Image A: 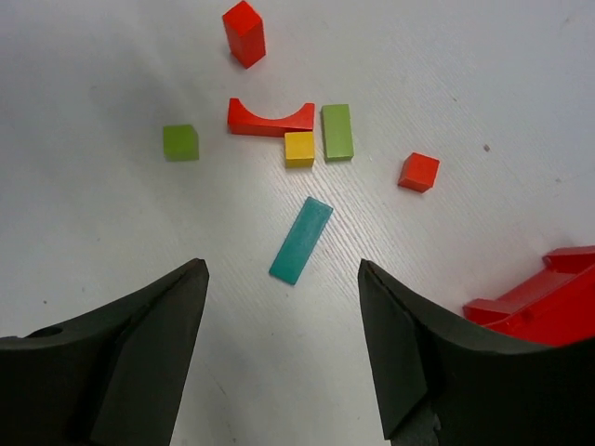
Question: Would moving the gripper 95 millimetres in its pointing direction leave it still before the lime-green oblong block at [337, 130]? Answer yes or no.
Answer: Yes.

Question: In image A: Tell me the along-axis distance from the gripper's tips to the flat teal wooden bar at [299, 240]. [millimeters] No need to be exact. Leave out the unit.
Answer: 112

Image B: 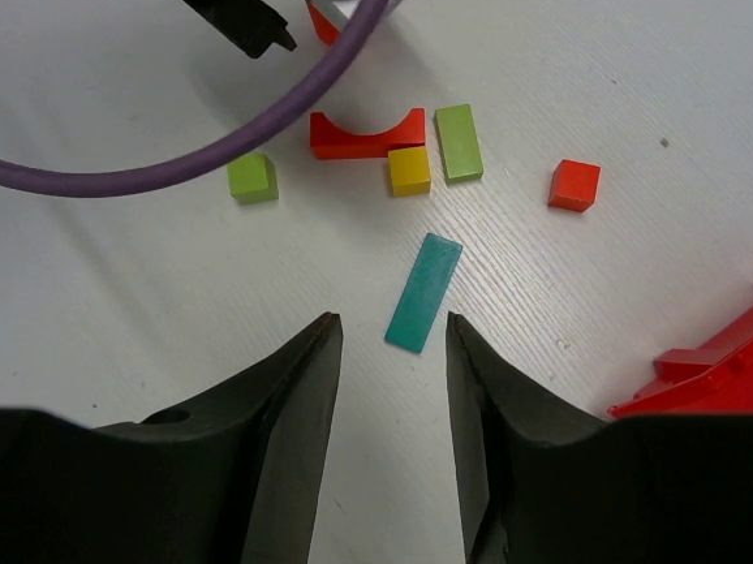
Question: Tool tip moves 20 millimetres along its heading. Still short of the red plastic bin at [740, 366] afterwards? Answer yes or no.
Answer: Yes.

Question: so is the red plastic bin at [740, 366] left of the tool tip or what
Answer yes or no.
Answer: No.

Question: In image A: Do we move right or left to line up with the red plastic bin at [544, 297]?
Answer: right

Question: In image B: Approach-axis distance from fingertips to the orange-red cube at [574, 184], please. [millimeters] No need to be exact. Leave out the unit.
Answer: 166

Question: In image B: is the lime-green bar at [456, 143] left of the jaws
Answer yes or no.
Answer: No.

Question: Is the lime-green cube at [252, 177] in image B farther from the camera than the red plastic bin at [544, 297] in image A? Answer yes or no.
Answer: Yes.

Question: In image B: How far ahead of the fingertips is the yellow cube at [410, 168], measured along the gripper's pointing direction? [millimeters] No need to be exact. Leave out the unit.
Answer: 176

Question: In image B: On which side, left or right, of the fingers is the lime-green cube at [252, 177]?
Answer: left

